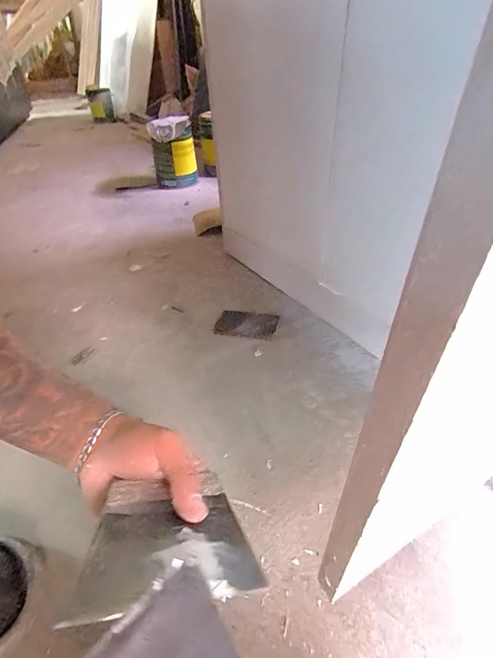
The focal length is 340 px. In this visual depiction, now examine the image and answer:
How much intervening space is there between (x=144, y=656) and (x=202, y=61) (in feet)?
7.962

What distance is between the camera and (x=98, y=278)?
0.803 meters

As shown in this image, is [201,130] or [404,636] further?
[201,130]

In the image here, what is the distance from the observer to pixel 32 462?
41.5 centimetres

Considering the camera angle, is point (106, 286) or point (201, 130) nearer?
point (106, 286)

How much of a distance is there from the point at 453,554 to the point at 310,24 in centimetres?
53.8

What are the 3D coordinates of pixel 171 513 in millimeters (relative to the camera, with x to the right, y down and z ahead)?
(-54, 133, 247)

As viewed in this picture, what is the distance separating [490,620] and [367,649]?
120 mm

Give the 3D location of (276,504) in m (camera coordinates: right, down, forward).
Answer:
(0.035, 0.201, 0.390)

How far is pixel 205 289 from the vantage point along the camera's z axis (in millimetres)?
756

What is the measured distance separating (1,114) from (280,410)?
2.621 metres

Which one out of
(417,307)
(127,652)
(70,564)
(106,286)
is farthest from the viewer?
(106,286)

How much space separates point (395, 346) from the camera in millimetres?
109

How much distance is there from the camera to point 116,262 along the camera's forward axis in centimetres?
86.7

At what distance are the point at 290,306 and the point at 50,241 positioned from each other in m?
0.735

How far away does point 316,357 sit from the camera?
0.561 metres

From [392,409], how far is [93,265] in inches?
34.31

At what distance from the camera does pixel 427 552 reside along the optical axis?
34.4 centimetres

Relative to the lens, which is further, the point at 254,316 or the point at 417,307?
the point at 254,316

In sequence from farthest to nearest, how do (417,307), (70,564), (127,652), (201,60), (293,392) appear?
1. (201,60)
2. (293,392)
3. (70,564)
4. (127,652)
5. (417,307)

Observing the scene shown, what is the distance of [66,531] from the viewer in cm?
37.7

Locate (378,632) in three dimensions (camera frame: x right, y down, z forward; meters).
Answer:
(0.118, 0.270, 0.306)

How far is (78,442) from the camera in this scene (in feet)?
0.958
